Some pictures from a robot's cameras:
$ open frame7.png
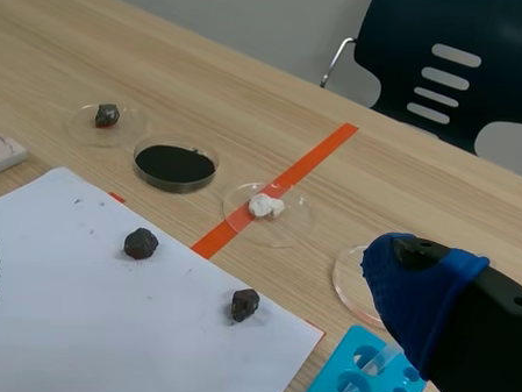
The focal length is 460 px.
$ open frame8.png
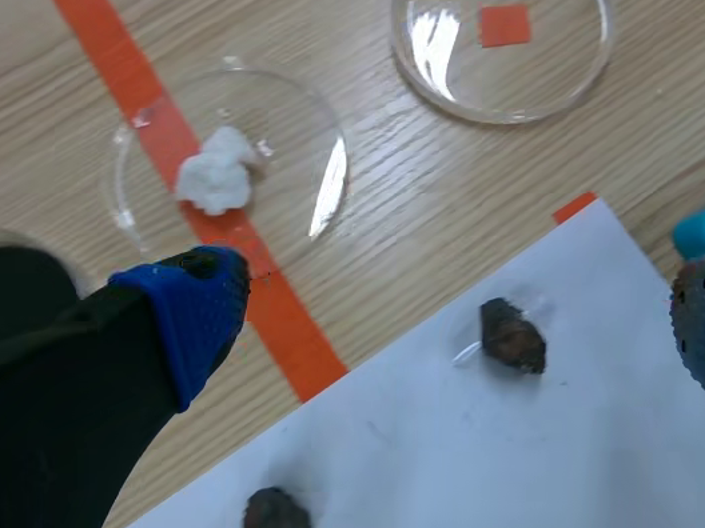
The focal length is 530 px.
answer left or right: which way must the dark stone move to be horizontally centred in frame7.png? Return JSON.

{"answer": "right"}

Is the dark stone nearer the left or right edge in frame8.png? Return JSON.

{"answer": "right"}

